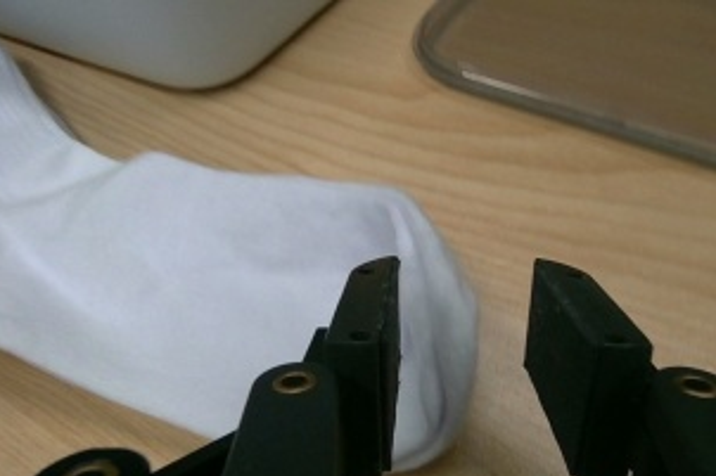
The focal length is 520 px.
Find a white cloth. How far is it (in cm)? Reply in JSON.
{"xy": [145, 271], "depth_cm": 15.9}
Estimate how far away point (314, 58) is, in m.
0.226
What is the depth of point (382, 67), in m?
0.219
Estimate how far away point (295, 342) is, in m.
0.139
